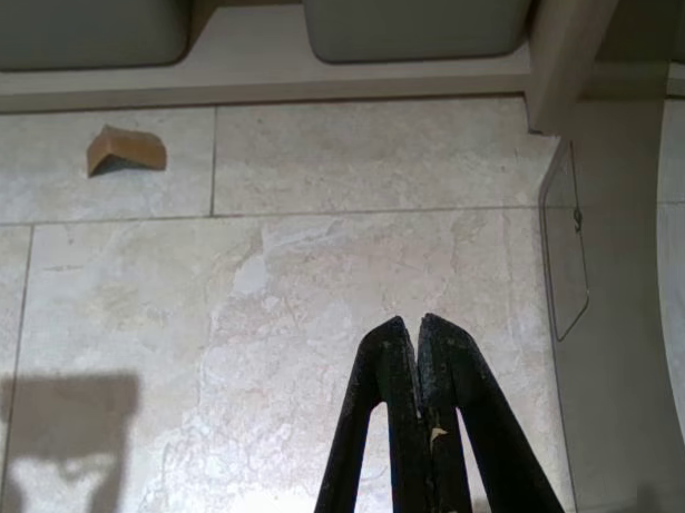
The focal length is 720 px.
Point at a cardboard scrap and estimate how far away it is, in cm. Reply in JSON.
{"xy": [121, 148], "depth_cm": 78.4}
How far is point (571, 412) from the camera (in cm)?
68.0
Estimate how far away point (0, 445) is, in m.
0.724
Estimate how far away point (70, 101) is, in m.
0.817
